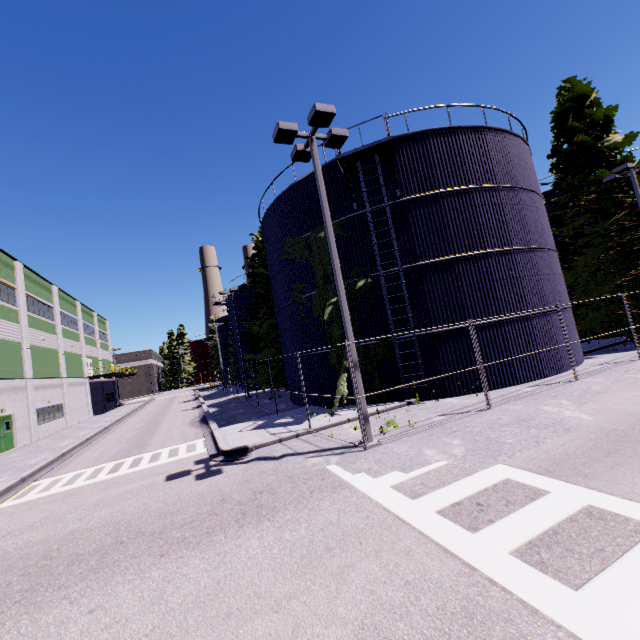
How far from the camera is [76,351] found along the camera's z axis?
39.0m

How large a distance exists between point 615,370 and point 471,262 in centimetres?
733

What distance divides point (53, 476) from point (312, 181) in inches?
697

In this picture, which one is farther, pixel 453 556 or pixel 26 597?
pixel 26 597

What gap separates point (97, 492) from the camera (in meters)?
10.1

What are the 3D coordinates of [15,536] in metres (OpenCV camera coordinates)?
(-7.46, 5.30, 7.84)

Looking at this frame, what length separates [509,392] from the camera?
12.9 metres

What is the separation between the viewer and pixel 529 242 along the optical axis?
1541 cm

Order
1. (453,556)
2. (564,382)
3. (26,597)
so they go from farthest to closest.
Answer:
1. (564,382)
2. (26,597)
3. (453,556)

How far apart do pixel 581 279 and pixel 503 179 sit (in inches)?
436

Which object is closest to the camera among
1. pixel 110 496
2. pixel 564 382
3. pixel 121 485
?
pixel 110 496

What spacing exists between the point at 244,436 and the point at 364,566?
30.6 ft

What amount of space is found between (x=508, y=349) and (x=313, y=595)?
43.2 ft

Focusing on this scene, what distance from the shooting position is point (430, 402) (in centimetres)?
1370

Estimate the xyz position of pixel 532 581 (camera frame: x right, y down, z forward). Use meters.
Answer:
(2.50, 3.08, 3.77)

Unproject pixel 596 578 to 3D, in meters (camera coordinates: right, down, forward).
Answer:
(3.15, 2.95, 3.65)

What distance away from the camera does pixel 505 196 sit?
15281 mm

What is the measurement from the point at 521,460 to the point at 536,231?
525 inches

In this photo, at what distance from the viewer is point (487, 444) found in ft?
26.0

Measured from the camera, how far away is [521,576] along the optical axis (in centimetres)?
387

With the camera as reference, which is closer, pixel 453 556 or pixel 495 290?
pixel 453 556

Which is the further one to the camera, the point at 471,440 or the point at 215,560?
the point at 471,440

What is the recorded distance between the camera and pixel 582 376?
13438mm
